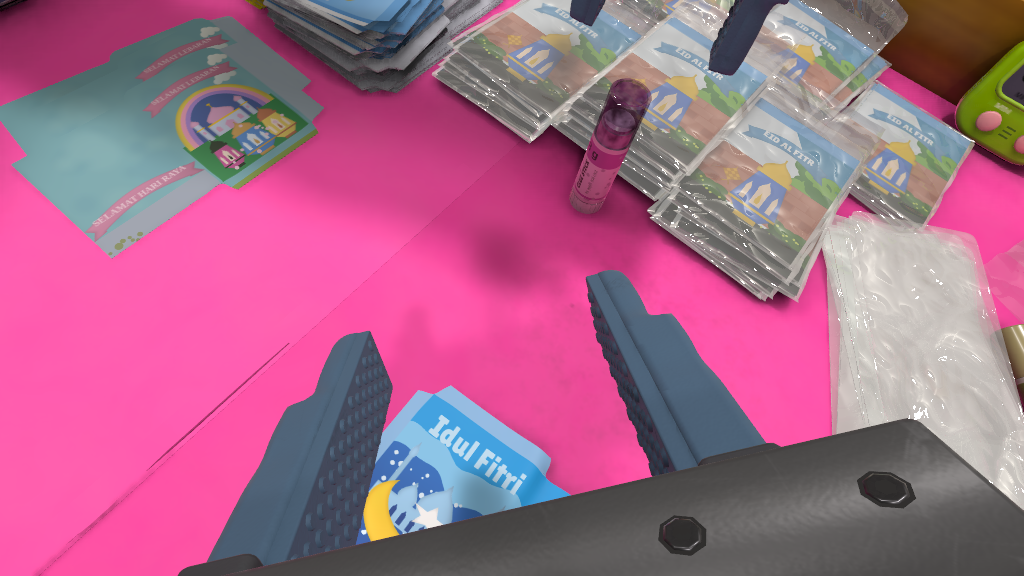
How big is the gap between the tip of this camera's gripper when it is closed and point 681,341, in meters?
0.060

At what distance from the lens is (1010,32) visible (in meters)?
0.359

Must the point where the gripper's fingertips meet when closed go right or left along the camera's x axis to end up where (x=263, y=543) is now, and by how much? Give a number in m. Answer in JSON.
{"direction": "left", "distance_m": 0.032}

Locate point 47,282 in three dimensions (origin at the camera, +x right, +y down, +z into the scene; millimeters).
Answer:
(-218, -3, 255)

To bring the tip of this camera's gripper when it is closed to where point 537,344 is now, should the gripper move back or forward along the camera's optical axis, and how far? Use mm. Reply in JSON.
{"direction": "forward", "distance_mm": 123}

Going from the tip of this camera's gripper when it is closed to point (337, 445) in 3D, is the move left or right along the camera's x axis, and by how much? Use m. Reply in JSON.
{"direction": "left", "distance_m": 0.028}

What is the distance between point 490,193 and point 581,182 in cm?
5.3

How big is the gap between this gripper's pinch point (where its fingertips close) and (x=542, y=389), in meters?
0.120

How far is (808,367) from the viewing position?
28.9 centimetres

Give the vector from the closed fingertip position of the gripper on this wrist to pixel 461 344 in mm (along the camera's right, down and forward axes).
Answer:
(-18, 15, 117)

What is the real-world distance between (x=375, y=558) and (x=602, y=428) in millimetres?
209

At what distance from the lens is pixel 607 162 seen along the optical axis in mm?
274

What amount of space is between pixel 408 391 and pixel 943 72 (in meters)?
0.442

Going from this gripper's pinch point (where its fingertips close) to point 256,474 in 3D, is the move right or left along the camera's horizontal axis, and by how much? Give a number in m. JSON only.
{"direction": "left", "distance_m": 0.041}

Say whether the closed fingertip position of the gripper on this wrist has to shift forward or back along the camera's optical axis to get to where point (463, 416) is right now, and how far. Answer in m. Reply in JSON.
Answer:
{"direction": "forward", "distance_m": 0.100}

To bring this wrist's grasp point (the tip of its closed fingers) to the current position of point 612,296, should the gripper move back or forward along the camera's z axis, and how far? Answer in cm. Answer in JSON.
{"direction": "back", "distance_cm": 2.1}

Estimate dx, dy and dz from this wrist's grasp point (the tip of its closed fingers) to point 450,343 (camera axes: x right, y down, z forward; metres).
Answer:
(-0.023, 0.015, 0.117)

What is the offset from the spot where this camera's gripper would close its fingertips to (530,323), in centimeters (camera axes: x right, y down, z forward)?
(1.7, 0.6, 12.7)

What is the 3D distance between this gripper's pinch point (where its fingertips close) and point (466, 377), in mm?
115

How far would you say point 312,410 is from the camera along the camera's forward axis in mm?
117
